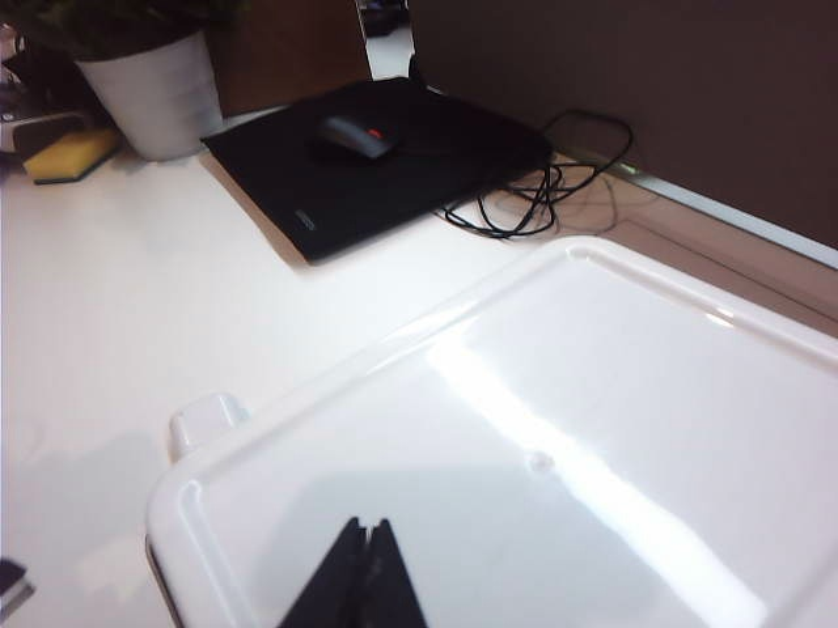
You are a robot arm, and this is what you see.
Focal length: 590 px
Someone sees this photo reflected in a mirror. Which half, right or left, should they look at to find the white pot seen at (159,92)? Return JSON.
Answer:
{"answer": "right"}
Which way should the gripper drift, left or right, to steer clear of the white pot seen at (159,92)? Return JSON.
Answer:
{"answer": "right"}
